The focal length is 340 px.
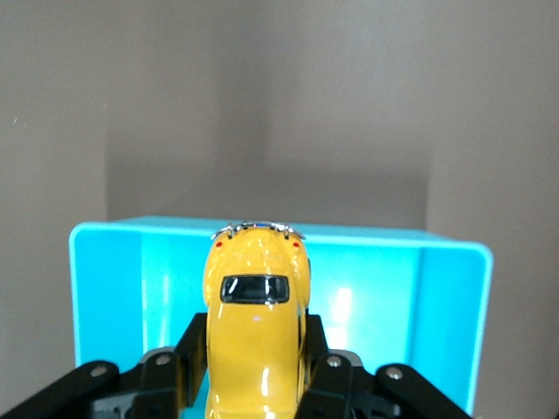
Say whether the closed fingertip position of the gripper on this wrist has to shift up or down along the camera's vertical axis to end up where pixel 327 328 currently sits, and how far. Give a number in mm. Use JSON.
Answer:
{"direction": "down", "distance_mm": 64}

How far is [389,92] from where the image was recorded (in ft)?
1.06

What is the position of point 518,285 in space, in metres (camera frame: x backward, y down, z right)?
(-0.346, 0.078, 0.244)

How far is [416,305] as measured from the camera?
34.0 centimetres

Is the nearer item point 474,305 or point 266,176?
point 474,305

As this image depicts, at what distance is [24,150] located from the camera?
344mm

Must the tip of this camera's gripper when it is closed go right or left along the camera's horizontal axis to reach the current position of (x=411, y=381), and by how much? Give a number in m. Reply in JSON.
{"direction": "right", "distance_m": 0.051}

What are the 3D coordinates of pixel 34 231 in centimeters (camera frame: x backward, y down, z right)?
(-35.6, 2.2, -26.2)

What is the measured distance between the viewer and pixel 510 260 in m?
0.34

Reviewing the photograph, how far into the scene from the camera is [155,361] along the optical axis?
0.376 ft

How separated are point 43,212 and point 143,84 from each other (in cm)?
17.2

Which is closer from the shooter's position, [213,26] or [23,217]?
[213,26]

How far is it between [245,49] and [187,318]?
0.28 meters

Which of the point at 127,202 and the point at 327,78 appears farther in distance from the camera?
the point at 127,202

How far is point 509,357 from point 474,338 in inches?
6.59

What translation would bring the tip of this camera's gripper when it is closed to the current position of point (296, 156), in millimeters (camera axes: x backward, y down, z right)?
(-171, -113, 26)

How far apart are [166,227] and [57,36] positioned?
0.23 m

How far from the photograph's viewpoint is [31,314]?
0.37 m

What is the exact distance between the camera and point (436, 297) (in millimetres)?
300

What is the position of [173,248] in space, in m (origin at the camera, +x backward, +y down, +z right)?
(-0.350, 0.039, -0.112)

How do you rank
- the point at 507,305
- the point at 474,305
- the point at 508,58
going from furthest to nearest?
the point at 507,305
the point at 508,58
the point at 474,305

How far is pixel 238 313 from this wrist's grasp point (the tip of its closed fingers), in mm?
38

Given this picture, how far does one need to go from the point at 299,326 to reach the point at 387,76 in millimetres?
271

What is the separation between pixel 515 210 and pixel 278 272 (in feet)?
1.01

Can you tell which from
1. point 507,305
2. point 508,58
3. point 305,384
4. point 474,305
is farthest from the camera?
point 507,305

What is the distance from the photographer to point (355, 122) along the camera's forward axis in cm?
32.9

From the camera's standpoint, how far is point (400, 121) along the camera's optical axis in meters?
0.33
